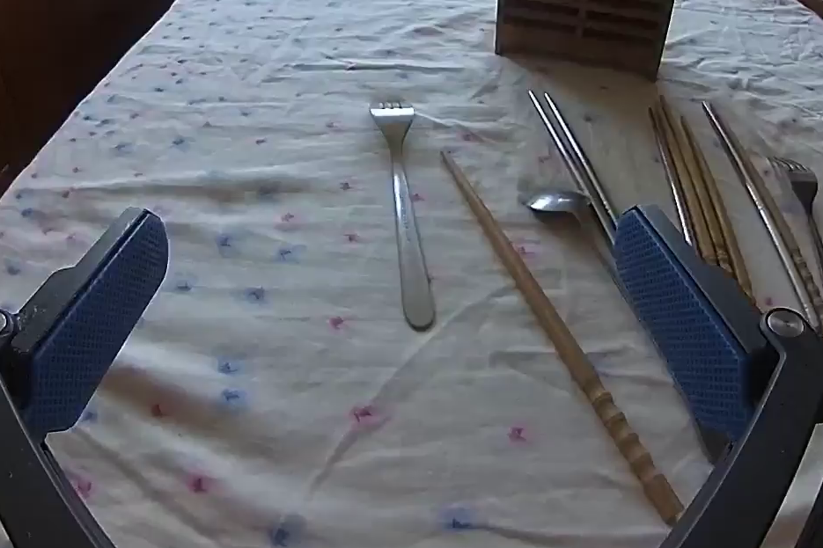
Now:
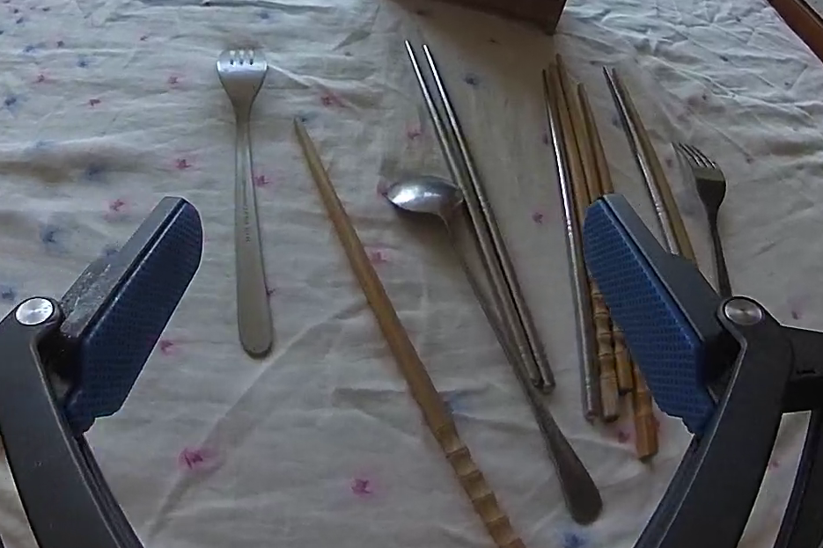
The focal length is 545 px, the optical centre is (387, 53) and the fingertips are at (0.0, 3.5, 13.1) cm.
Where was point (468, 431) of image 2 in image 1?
[611, 384]
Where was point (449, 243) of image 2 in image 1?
[582, 237]
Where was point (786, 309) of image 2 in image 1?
out of view
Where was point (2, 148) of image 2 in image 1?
[175, 175]
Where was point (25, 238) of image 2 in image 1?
[200, 244]
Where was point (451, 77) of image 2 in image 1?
[571, 116]
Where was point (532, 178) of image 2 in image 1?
[647, 188]
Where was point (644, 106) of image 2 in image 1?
[741, 131]
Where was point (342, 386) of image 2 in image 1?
[498, 350]
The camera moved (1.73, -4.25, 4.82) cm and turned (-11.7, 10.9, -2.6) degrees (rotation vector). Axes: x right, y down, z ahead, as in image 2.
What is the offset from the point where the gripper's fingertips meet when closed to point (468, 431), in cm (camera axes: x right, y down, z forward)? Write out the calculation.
In image 1: (611, 384)
Lens distortion: large, but it mostly cancels out here
Without the rotation = (611, 384) rotated by (11.7, -10.9, 2.6) degrees = (472, 240)
Disparity in y = 240 − 431 = -191 px
Pixels from centre = 240 − 53 = 187 px
Depth = (focal length × move down − pixels from centre × move ahead) / disparity = (545 × (-4.25) − 187 × 4.82) / (-191) = (-2316.25 − 901.34) / (-191) = -3217.59 / (-191) = 16.8 cm
Right of the camera ≈ 3.1 cm
Down from the camera ≈ 14.3 cm
From the fingertips = (right, down, depth) − fingertips = (3.1, 14.3, 16.8) − (0.0, 3.5, 13.1) = (3.1, 10.8, 3.7) cm
Between the fingers? no
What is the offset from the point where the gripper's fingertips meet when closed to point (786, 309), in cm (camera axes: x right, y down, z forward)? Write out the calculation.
In image 1: out of view, so can't triangulate
Estimated depth ≈ 20.9 cm
Right of the camera ≈ 21.5 cm
Down from the camera ≈ 13.8 cm
From the fingertips = (right, down, depth) − fingertips = (21.5, 13.8, 20.9) − (0.0, 3.5, 13.1) = (21.5, 10.3, 7.8) cm
Between the fingers? no
